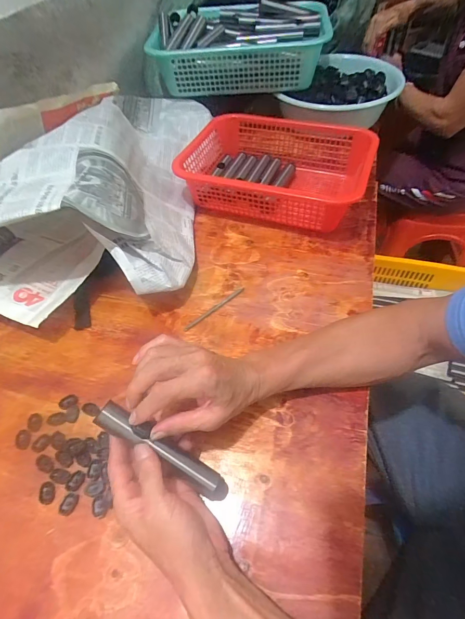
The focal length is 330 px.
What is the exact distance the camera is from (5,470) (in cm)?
37.8

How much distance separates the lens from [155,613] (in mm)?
294

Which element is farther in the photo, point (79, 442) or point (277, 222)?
point (277, 222)

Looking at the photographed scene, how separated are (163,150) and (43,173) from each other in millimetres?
289

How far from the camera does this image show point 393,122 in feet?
2.671

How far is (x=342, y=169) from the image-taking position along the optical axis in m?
0.665

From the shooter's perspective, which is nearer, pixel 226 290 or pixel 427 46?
pixel 226 290

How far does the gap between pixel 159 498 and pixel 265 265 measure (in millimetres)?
381

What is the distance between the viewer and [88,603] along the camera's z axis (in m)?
0.302

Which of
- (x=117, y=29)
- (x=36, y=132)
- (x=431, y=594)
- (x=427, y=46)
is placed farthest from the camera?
(x=427, y=46)

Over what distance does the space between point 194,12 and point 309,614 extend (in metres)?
0.942

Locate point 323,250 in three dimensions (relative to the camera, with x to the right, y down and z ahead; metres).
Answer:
(0.156, -0.101, 0.564)

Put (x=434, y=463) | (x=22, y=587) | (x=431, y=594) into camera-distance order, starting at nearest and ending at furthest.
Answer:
(x=22, y=587) < (x=431, y=594) < (x=434, y=463)

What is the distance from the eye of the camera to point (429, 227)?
0.919 m

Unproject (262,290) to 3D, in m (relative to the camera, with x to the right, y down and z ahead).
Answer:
(0.048, -0.031, 0.526)

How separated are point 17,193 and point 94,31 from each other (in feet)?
1.388

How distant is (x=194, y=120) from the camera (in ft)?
2.293

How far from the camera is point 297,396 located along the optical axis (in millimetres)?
412

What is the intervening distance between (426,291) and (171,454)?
0.912 metres

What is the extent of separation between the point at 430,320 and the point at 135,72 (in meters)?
0.791

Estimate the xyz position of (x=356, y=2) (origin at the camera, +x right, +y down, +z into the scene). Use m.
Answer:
(0.285, -0.706, 0.757)

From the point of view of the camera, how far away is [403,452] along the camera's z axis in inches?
19.15
